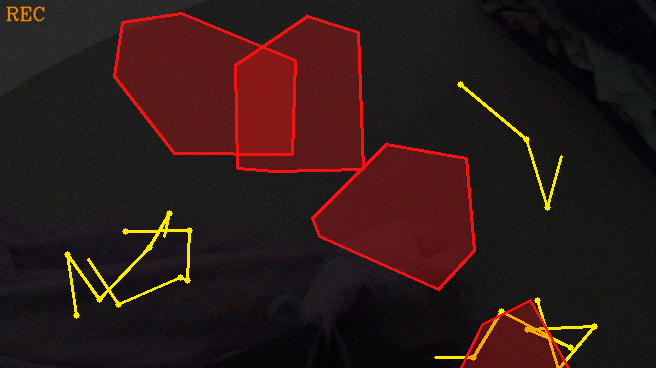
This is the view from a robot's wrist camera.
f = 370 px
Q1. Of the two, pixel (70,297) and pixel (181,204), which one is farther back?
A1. pixel (181,204)

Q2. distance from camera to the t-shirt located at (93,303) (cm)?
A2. 18.7 centimeters

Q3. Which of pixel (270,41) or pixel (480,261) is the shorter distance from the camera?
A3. pixel (480,261)

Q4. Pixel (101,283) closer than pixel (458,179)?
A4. yes

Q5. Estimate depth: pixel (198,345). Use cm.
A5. 19.1 centimeters

